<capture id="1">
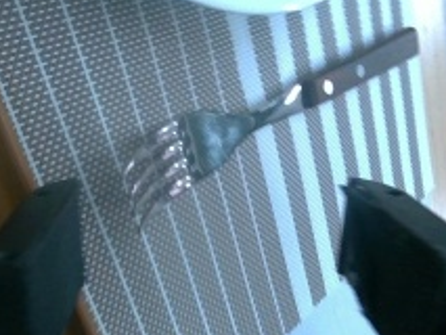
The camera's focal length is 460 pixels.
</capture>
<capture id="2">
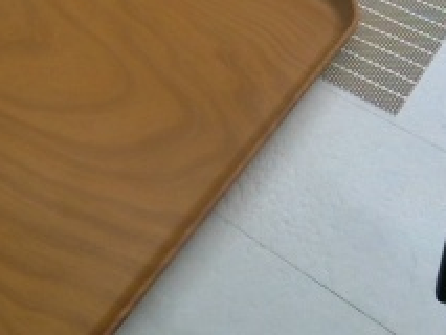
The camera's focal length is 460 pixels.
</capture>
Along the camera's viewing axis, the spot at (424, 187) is 21.3 centimetres out.
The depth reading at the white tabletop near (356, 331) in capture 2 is 17.5 centimetres.
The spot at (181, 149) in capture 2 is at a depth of 20.6 centimetres.
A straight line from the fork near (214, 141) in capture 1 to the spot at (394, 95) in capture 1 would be 13.6 centimetres long.
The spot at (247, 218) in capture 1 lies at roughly 18.3 centimetres from the camera.
